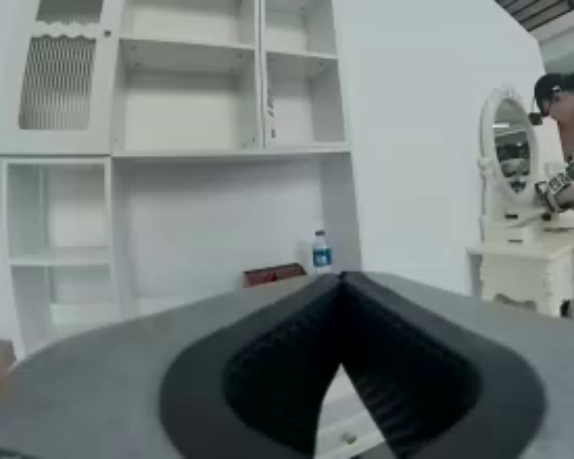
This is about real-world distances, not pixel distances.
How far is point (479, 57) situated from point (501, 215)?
0.943 meters

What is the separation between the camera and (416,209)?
1336 millimetres

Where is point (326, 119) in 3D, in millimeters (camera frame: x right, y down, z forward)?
(134, -379, 1049)

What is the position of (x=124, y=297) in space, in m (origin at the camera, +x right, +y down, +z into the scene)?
(-0.423, 0.192, 0.836)

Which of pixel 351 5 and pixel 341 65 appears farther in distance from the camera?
pixel 351 5

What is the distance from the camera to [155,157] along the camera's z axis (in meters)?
0.800

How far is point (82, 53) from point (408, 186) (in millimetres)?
1272

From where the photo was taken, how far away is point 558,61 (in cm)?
267.5

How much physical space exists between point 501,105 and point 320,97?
3.950ft

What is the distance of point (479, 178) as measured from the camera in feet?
4.764

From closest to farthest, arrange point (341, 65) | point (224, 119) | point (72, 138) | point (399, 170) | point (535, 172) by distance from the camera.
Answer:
point (72, 138), point (341, 65), point (224, 119), point (399, 170), point (535, 172)

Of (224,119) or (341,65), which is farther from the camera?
(224,119)

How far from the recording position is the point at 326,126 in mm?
1056

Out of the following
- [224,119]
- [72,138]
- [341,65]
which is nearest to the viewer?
[72,138]

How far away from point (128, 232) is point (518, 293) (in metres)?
1.542

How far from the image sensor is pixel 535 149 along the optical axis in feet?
5.082

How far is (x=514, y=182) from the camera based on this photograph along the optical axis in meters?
1.515

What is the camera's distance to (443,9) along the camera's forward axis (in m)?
1.321

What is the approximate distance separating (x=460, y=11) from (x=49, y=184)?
215.7 centimetres

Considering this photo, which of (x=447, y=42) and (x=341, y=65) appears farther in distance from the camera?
(x=447, y=42)

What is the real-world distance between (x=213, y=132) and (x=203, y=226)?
322 mm

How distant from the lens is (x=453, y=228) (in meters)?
1.416

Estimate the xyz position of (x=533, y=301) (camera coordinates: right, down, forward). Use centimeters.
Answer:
(102.0, 38.1, 115.7)
